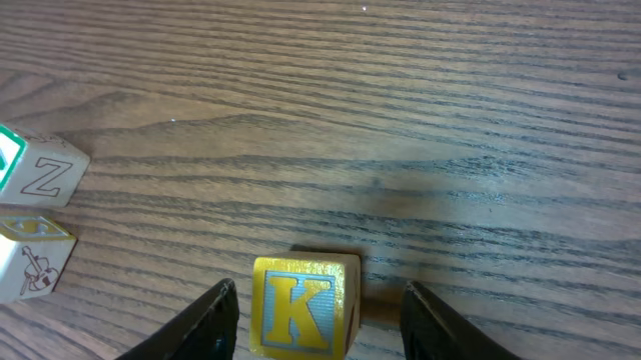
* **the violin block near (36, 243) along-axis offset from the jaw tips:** 1.8 inches.
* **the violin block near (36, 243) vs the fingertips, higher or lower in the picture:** Higher.
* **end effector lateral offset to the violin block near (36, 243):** Left: 5.0 inches.
